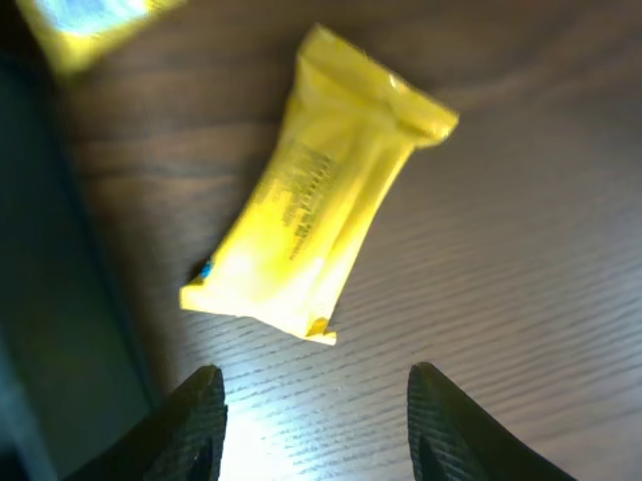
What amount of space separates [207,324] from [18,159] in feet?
0.31

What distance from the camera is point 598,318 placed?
0.706 feet

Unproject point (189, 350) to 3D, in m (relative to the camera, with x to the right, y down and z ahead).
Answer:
(-0.057, 0.048, 0.187)

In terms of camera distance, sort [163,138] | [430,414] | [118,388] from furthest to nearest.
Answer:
[163,138]
[118,388]
[430,414]

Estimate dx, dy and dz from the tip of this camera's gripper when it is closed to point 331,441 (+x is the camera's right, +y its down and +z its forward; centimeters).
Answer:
(0.7, 5.8, 10.5)

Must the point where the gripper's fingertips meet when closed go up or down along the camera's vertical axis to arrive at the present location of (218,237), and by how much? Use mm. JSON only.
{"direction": "up", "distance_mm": 36}

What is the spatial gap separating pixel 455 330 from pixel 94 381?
0.497 ft

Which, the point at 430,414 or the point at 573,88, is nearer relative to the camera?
the point at 430,414

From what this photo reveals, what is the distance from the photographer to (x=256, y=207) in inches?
6.40

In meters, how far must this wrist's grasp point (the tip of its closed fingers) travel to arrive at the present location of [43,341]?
0.08

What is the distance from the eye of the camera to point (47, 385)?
11.2 cm

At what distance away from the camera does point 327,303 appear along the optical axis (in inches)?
7.02

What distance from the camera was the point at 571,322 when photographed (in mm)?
213

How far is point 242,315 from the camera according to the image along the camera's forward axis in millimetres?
172

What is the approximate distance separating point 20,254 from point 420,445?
114mm

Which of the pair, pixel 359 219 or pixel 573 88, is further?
pixel 573 88

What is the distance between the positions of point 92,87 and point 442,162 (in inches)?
5.93

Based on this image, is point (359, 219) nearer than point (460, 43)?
Yes

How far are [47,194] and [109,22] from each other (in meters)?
0.06

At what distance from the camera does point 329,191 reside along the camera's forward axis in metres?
0.16

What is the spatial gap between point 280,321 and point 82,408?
75 mm

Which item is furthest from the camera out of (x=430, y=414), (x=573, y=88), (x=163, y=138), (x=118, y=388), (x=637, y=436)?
(x=637, y=436)

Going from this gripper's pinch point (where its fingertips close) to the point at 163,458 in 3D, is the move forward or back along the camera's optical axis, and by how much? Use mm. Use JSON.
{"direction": "back", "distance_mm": 35}

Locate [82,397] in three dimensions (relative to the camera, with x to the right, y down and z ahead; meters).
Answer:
(-0.071, 0.047, 0.127)

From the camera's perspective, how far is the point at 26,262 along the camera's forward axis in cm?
11.9

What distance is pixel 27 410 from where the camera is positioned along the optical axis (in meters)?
0.10

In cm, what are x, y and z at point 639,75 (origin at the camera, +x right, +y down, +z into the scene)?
(15.1, -7.8, 20.7)
